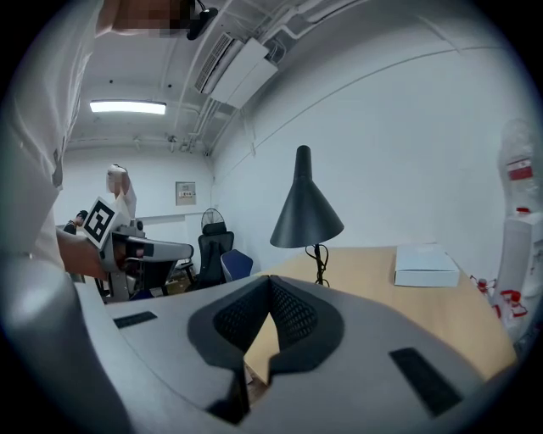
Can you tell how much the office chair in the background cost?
No, the photo doesn't show its price
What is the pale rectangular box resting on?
The wooden tabletop
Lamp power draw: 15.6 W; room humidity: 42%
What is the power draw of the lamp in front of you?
15.6 W
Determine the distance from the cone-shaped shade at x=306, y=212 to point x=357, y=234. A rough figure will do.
35 inches
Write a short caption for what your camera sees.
A gripper facing a desk lamp in a white room
